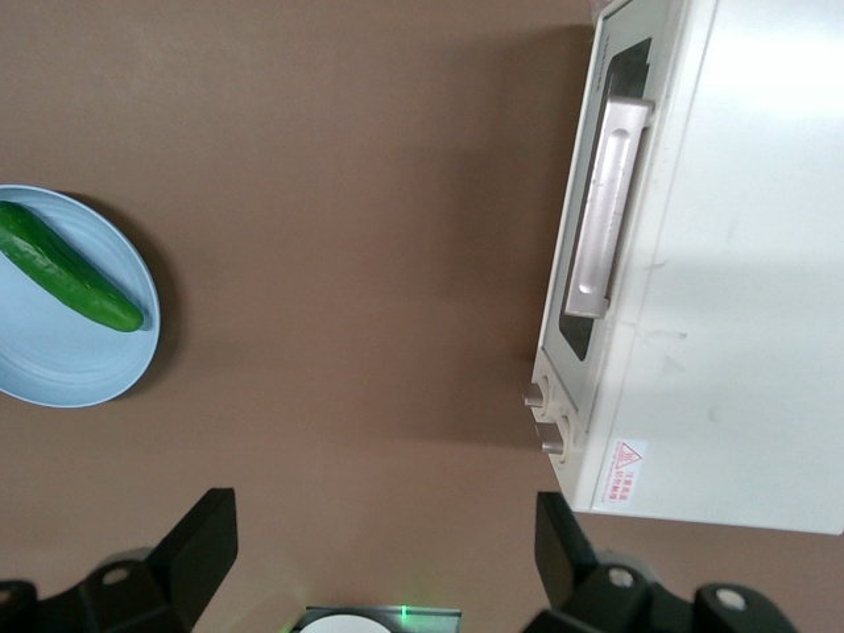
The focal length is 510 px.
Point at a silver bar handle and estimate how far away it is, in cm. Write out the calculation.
Location: (625, 115)
Edges: (581, 316), (631, 97)
Span in the image = √((631 − 581)² + (316 − 97)²) = 225 px
Real span ≈ 13.2 cm
Distance from the camera = focal length × real span / span in the image = 510 × 13.2 / 225 = 29.9 cm
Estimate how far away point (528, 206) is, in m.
0.491
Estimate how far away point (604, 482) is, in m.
0.347
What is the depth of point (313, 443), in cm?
56.9
